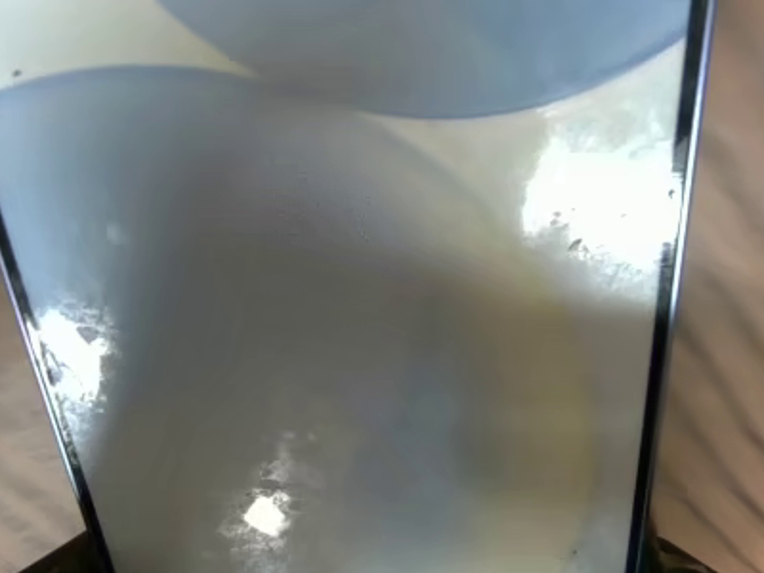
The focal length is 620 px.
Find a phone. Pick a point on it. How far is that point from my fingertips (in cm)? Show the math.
Where the fingertips would meet: pixel (377, 564), depth ≈ 9.5 cm
Phone: pixel (333, 199), depth ≈ 6.9 cm
Ahead = object depth − fingertip depth = 6.9 − 9.5 = -2.6 cm
Right of the fingertips ≈ -0.5 cm
Down from the fingertips ≈ -5.0 cm
Distance = √(ahead² + right² + down²) = √((-2.6)² + (-0.5)² + (-5.0)²) = 5.7 cm
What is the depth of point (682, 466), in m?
0.089
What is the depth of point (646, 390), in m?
0.080
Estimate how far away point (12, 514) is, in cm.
9.6
